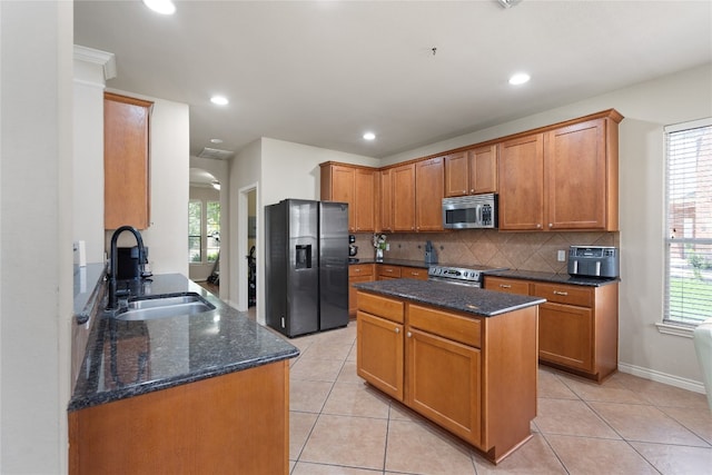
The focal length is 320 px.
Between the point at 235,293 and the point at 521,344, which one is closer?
the point at 521,344

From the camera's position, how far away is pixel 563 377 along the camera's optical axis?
2.98 metres

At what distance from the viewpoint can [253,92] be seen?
3189 millimetres

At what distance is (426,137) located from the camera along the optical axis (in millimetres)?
4742

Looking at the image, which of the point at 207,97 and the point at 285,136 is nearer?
the point at 207,97

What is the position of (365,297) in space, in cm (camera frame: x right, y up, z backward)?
(8, -49, -265)

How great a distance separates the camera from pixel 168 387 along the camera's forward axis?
3.08 ft

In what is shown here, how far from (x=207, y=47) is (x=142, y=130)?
0.91 meters

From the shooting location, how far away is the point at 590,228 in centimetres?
306

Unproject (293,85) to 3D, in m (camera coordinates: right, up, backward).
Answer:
(-0.59, 1.43, -3.03)

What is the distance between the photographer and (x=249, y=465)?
1066 mm

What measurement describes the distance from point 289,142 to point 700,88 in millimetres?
4466

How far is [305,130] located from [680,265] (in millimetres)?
4188

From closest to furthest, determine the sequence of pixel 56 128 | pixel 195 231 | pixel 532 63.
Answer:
pixel 56 128 → pixel 532 63 → pixel 195 231

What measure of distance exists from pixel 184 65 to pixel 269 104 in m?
0.94

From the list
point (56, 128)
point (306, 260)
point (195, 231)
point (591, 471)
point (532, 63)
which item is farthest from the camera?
point (195, 231)

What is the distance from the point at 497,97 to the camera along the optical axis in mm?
3297

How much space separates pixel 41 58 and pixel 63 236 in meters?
0.37

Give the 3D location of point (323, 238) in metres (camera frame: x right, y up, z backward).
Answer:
(-0.45, -0.02, -4.43)

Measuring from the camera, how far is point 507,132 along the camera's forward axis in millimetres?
4016

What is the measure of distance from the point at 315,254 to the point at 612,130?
11.4ft

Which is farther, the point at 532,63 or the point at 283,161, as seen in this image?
the point at 283,161

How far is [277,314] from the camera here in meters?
4.44
